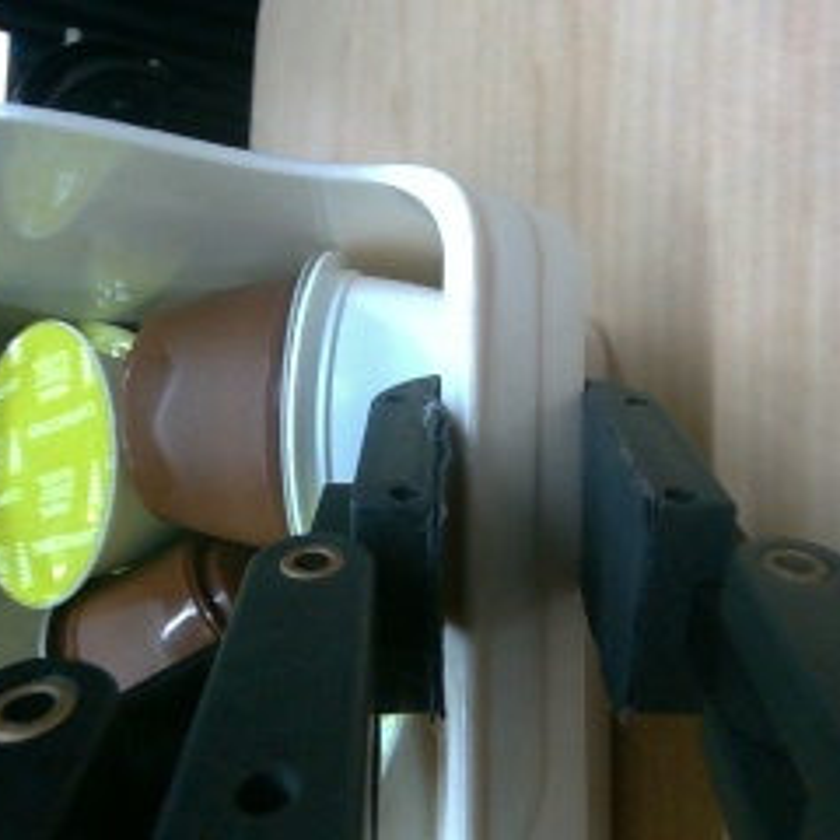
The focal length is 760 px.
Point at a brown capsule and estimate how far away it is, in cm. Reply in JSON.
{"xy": [215, 411], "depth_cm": 10.0}
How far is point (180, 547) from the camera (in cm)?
12.4
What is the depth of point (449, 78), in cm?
23.2
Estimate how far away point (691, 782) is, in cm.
11.5
